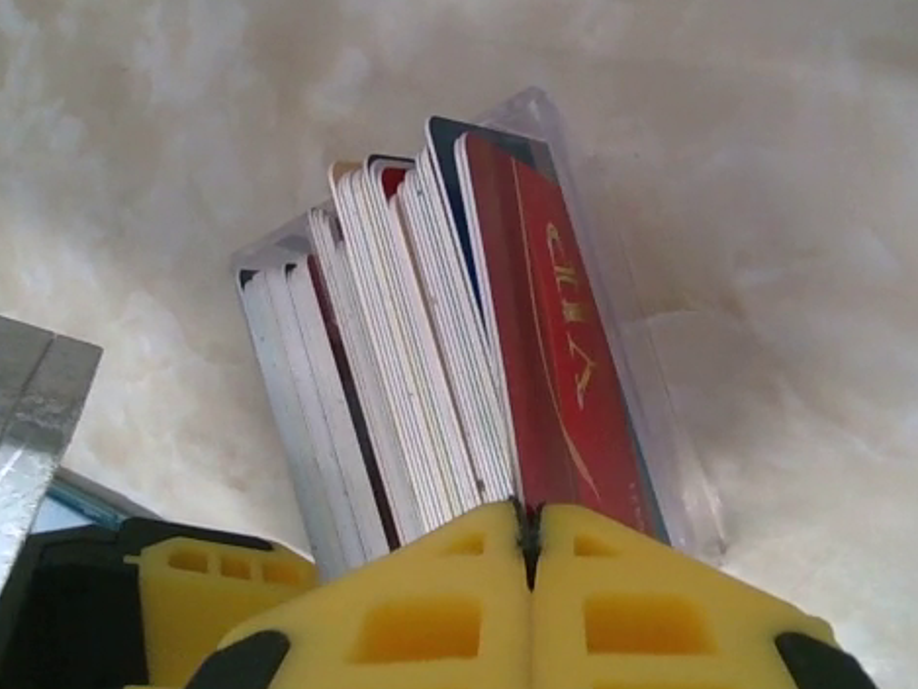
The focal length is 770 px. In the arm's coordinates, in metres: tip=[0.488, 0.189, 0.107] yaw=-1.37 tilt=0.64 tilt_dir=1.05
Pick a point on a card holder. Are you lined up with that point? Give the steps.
Card holder: at (680, 445)
Going straight down, the gripper lands at: (733, 396)
Gap right in the image ≈ -0.013 m
Gap up in the image ≈ -0.013 m
Image right, in the arm's axes = (cos(yaw), sin(yaw)) = (cos(-1.37), sin(-1.37)) = (0.199, -0.980)
Image up, in the arm's axes = (-sin(yaw), cos(yaw)) = (0.980, 0.199)
Move = gap right * image right + gap up * image up = -0.013 * (0.199, -0.980) + (-0.013) * (0.980, 0.199) = (-0.015, 0.010) m
Target = tip + move = (0.488, 0.189) + (-0.015, 0.010) = (0.473, 0.199) m
Distance to move = sqrt((-0.015)^2 + 0.010^2) = 0.018 m
Lined up (within 0.02 m)? 0.018 < 0.02, so yes
